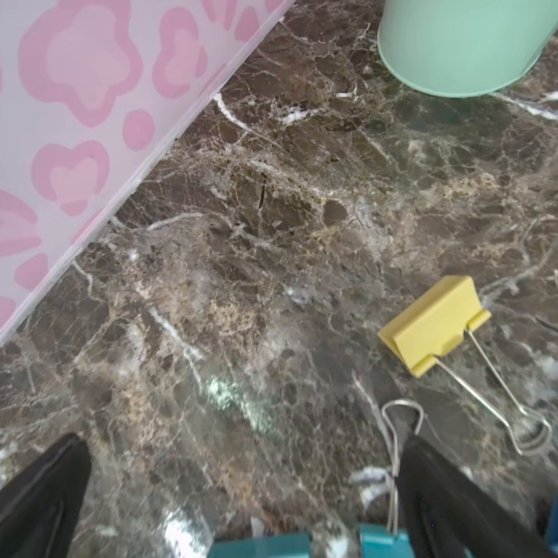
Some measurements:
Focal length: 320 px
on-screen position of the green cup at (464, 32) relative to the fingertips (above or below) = Above.
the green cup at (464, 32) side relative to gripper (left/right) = Right.
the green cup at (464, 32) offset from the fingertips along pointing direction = 14.8 centimeters.
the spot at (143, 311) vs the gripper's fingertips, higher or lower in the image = Higher.
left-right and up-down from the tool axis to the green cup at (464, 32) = 12.2 centimeters right / 11.6 centimeters up.
